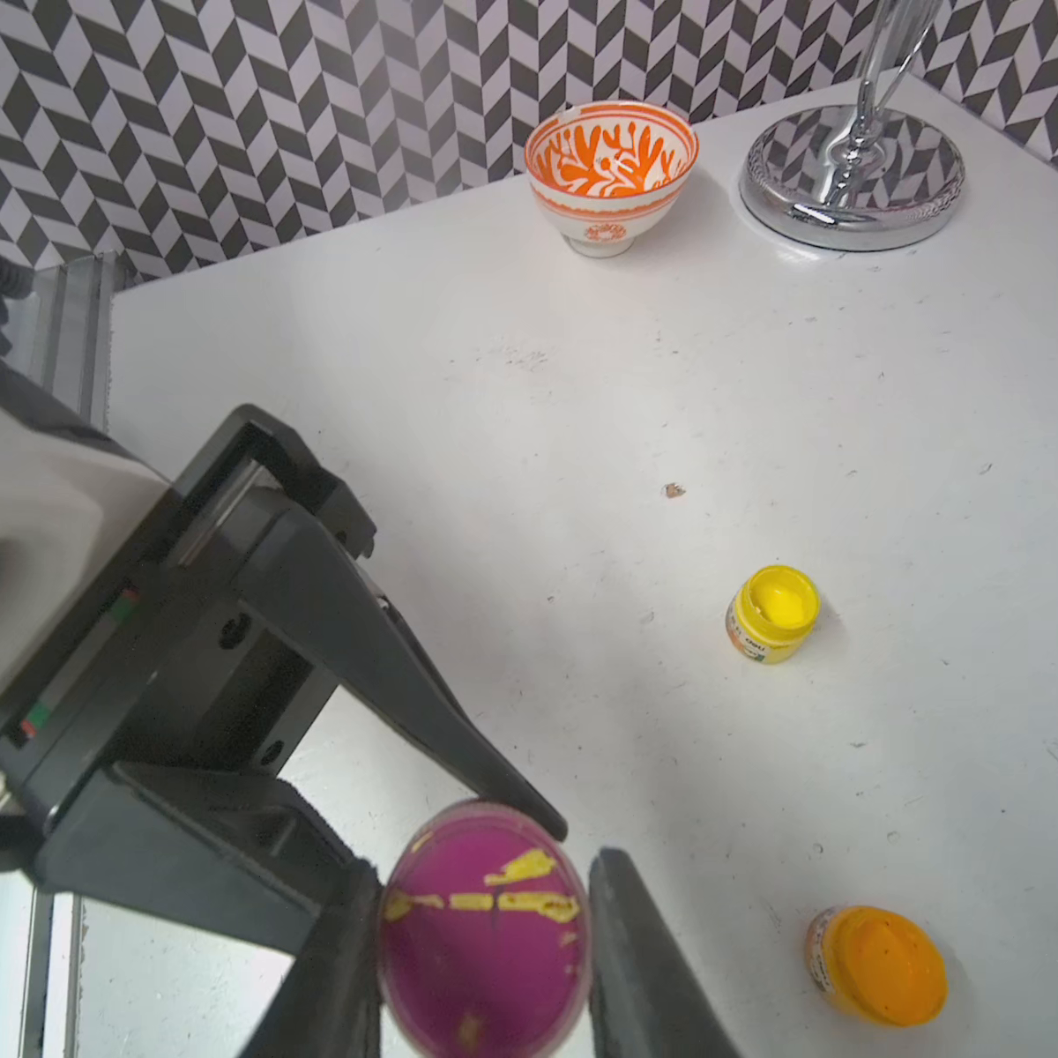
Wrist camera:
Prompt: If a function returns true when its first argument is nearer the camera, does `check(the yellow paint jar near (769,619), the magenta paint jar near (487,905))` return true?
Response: No.

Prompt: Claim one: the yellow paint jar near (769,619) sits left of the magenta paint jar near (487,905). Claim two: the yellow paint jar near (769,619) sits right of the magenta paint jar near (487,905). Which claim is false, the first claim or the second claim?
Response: The first claim.

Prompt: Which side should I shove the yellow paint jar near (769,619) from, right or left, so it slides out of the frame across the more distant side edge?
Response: Right.

